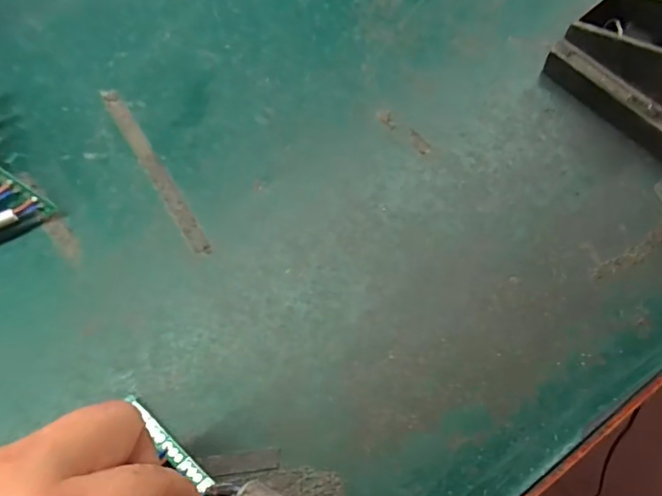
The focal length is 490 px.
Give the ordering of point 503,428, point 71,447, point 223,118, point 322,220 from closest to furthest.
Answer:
point 71,447 → point 503,428 → point 322,220 → point 223,118

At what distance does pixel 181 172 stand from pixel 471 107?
0.585ft

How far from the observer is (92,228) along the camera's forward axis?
298 millimetres

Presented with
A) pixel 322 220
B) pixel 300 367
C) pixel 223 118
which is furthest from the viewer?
pixel 223 118

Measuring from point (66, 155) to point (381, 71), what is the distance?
0.639 ft

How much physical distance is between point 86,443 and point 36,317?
0.122 m

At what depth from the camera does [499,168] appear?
0.282 meters

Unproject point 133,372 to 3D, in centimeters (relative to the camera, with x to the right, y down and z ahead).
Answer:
(-9.4, 6.2, 25.8)

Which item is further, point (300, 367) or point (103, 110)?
point (103, 110)

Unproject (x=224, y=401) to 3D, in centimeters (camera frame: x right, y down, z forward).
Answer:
(-4.9, 7.5, 24.5)

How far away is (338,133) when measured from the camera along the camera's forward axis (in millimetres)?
307

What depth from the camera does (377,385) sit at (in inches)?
9.32

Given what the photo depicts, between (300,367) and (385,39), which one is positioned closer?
(300,367)

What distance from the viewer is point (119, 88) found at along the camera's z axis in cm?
34.2

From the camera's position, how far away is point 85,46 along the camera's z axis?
0.361 metres

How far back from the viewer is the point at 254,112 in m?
0.322

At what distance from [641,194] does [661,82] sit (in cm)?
6.5

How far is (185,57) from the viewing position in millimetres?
349

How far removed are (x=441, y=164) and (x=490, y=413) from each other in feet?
0.480

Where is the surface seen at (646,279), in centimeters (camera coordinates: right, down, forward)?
(17.3, 1.7, 24.0)

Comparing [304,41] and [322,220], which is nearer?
[322,220]

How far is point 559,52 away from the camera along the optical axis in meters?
0.294

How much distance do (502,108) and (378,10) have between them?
0.117 metres
